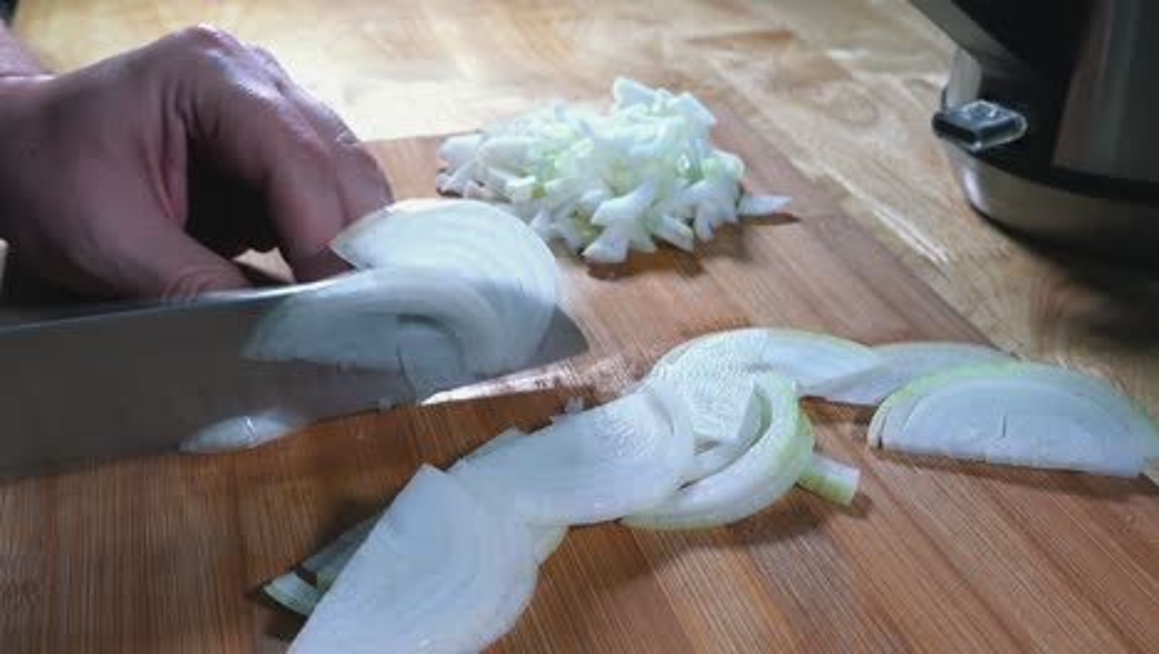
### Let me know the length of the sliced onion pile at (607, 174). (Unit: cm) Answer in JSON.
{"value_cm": 11.5}

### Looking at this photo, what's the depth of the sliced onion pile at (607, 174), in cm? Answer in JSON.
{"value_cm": 61.6}

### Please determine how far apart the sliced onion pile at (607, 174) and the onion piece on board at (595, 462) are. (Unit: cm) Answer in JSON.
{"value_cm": 15.4}

